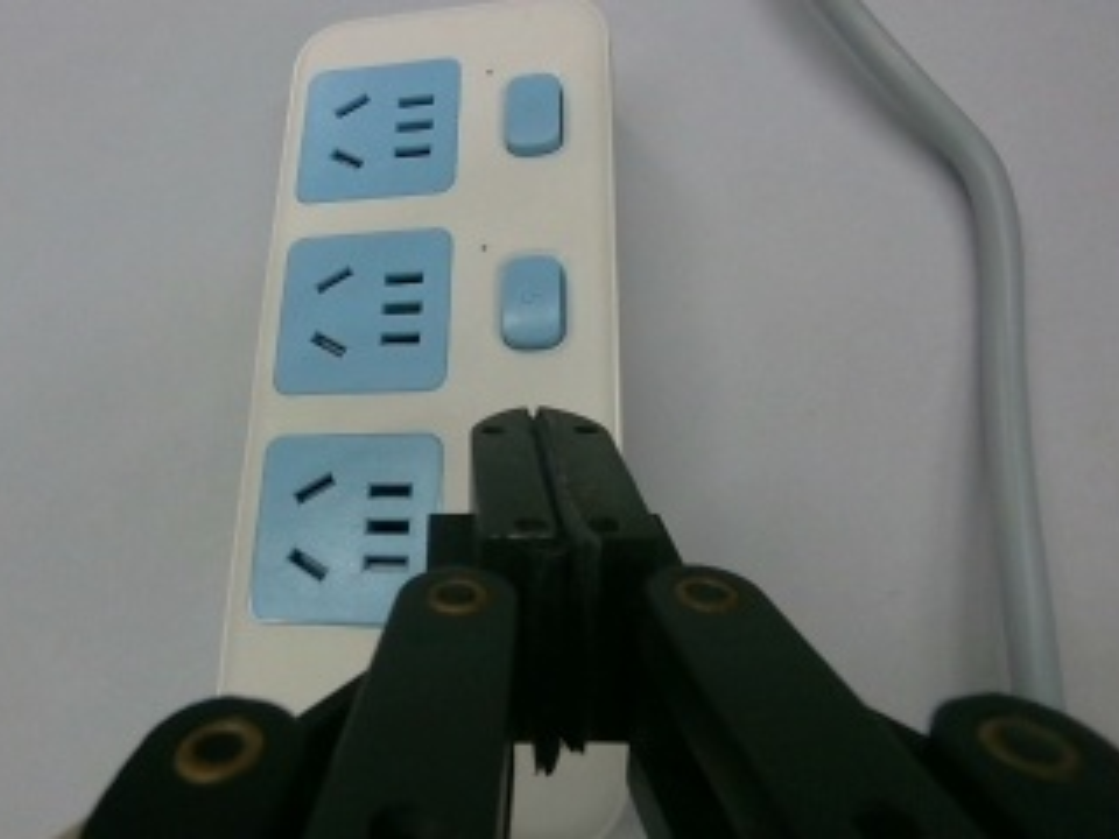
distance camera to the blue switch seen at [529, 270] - 14.2 centimetres
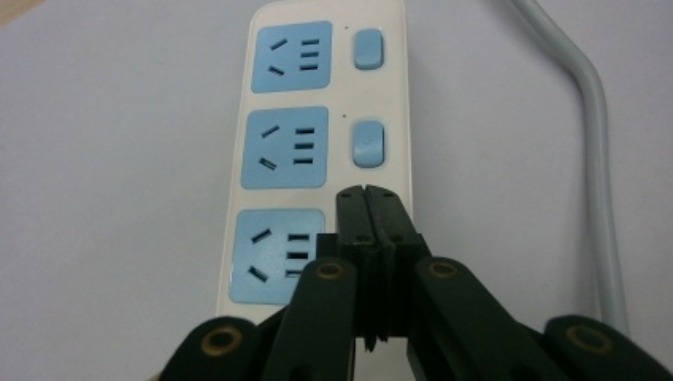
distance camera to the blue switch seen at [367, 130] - 13.0 centimetres
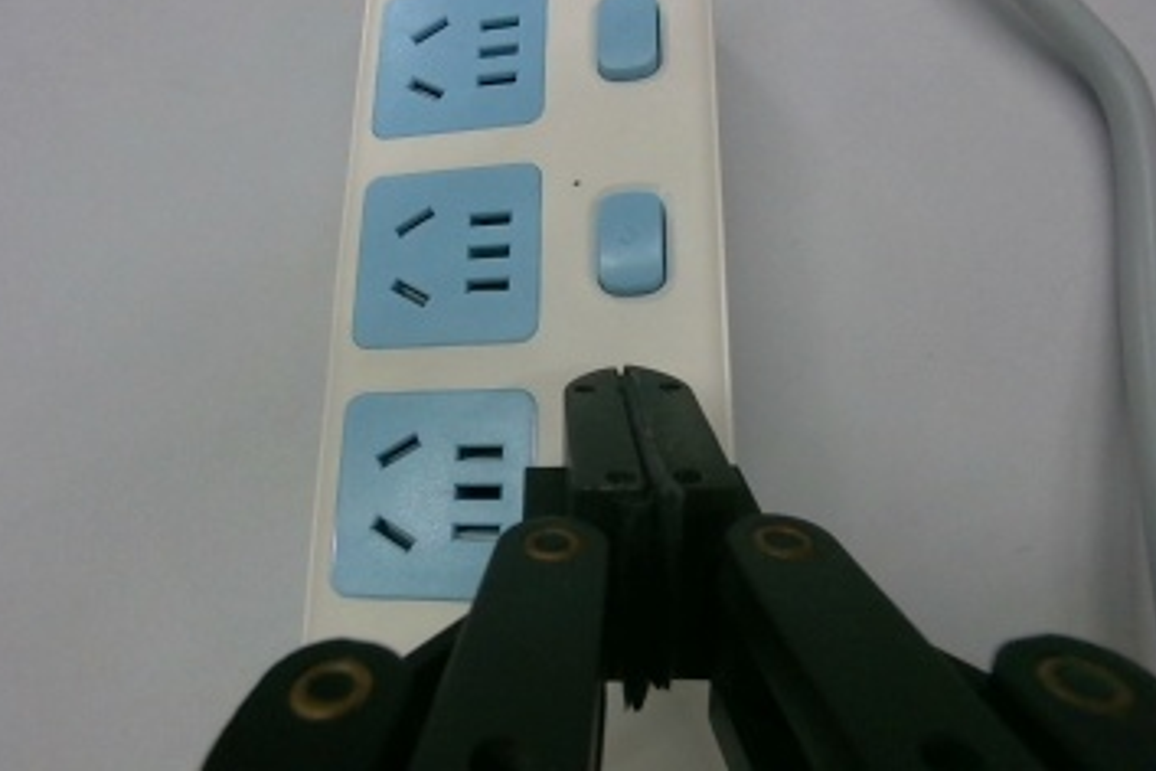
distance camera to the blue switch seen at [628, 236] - 12.0 centimetres
